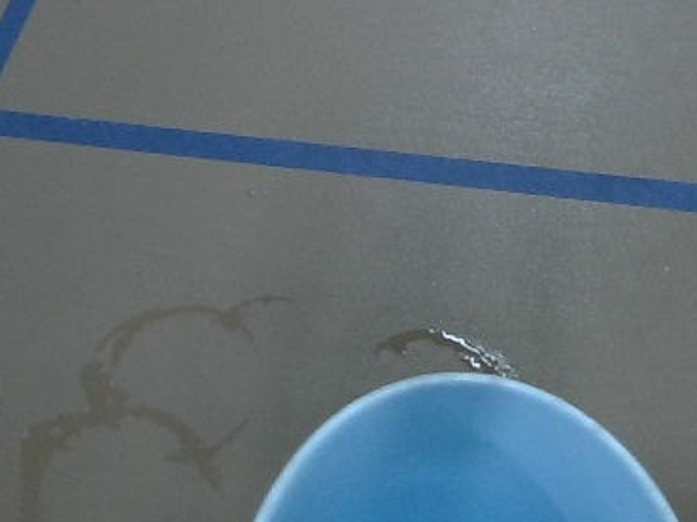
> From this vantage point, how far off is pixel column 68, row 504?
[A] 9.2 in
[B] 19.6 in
[A] 9.2 in
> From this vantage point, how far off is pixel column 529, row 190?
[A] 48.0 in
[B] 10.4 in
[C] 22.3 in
[B] 10.4 in
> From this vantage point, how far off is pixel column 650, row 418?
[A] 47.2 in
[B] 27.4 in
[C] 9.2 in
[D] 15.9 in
[C] 9.2 in
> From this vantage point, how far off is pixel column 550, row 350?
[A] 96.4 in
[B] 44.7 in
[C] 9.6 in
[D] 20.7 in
[C] 9.6 in
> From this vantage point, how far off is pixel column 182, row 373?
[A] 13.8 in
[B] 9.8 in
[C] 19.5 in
[B] 9.8 in
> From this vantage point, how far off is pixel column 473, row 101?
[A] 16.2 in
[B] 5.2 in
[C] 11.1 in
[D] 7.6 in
[C] 11.1 in
